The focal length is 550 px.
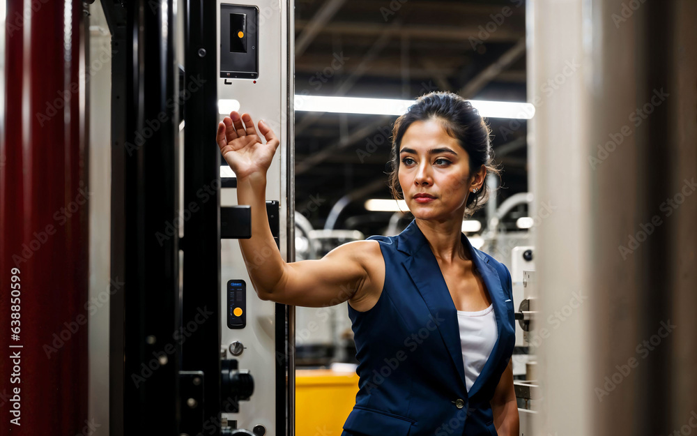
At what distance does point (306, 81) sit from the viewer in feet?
25.8

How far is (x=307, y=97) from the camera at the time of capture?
4020 millimetres

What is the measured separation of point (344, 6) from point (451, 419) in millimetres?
4857

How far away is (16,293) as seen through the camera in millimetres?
1153

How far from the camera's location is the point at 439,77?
24.1 ft

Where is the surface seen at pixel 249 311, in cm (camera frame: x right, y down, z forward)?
(-33, 32, 188)

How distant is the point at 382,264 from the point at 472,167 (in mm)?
456

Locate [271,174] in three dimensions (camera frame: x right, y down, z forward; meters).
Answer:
(-0.26, -0.15, 1.89)

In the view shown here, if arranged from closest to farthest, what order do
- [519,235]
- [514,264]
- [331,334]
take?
1. [514,264]
2. [519,235]
3. [331,334]

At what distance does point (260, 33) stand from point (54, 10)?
0.80 meters

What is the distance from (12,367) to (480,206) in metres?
1.56

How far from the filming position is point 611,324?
1.45 ft

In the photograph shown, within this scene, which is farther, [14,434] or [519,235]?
[519,235]

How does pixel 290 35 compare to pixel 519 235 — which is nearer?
pixel 290 35

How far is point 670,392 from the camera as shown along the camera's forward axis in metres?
0.46

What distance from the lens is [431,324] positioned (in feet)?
5.34

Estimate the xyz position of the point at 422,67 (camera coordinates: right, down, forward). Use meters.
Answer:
(0.96, -1.96, 7.18)

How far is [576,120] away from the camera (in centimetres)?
43

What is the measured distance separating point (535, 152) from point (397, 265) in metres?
1.28

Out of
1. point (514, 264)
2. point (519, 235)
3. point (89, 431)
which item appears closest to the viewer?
point (89, 431)

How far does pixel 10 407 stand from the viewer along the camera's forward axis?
117cm

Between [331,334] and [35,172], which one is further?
[331,334]

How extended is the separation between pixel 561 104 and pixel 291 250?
4.96 feet
